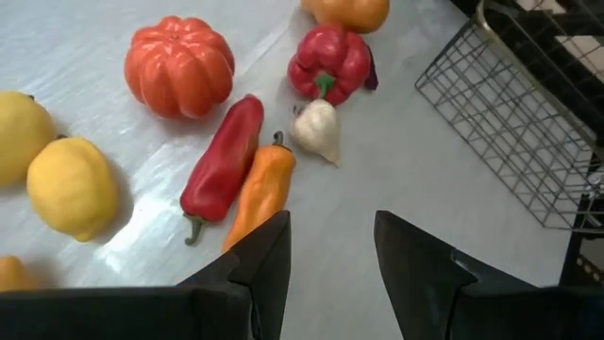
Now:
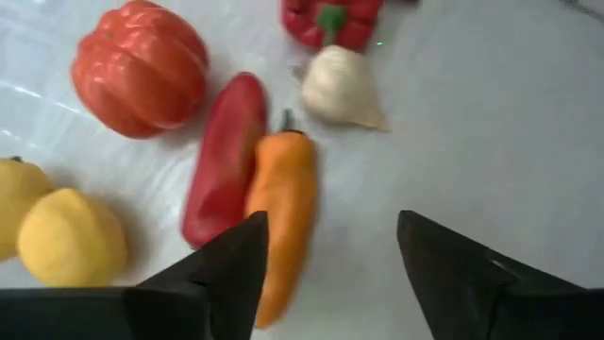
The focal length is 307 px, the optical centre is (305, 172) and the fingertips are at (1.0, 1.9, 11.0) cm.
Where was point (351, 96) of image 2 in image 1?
[329, 137]
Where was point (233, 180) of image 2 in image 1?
[235, 170]
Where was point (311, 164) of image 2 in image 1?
[291, 174]
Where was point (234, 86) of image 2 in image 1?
[246, 103]
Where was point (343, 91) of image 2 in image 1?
[325, 131]
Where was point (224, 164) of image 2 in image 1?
[230, 156]
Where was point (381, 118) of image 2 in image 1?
[338, 157]
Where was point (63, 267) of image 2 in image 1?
[74, 203]
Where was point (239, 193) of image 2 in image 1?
[237, 180]
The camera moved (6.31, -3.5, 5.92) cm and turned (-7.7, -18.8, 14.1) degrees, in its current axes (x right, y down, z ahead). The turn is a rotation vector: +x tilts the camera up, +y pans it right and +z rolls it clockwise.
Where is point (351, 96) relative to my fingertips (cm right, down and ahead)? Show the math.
In image 1: (329, 137)
Lens distortion: small
Corrected for the turn = (329, 137) rotated by (7.7, 18.8, -14.1) degrees = (422, 71)
Shift in x = 422 − 351 = 71 px
Pixels from centre = 422 − 305 = 117 px
Depth = (focal length × move right − pixels from centre × move ahead) ÷ shift = (307 × 6.31 − 117 × 5.92) ÷ 71 = (1937.17 − 692.64) ÷ 71 = 1244.53 ÷ 71 = 17.5 cm
Right of the camera = (x − centre x) × depth ÷ focal length = (351 − 305) × 17.5 ÷ 307 = 2.6 cm
Down from the camera = (y − centre y) × depth ÷ focal length = (96 − 172) × 17.5 ÷ 307 = -4.3 cm
Offset = (right, down, depth) − fingertips = (2.6, -4.3, 17.5) − (1.0, 1.9, 11.0) = (1.6, -6.2, 6.5) cm
Would closing now pinch that exact spot? no
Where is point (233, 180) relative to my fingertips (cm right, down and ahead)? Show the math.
In image 1: (235, 170)
Lens distortion: small
Corrected for the turn = (235, 170) rotated by (7.7, 18.8, -14.1) degrees = (333, 134)
Shift in x = 333 − 233 = 100 px
Pixels from centre = 333 − 305 = 28 px
Depth = (focal length × move right − pixels from centre × move ahead) ÷ shift = (307 × 6.31 − 28 × 5.92) ÷ 100 = (1937.17 − 165.76) ÷ 100 = 1771.41 ÷ 100 = 17.7 cm
Right of the camera = (x − centre x) × depth ÷ focal length = (233 − 305) × 17.7 ÷ 307 = -4.2 cm
Down from the camera = (y − centre y) × depth ÷ focal length = (180 − 172) × 17.7 ÷ 307 = 0.5 cm
Offset = (right, down, depth) − fingertips = (-4.2, 0.5, 17.7) − (1.0, 1.9, 11.0) = (-5.2, -1.4, 6.7) cm
Would closing now pinch that exact spot? no
